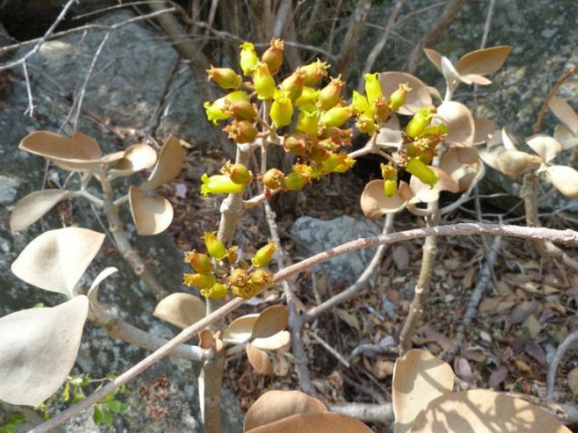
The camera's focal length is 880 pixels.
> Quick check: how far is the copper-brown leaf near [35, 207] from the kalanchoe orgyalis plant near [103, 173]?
Approximately 90mm
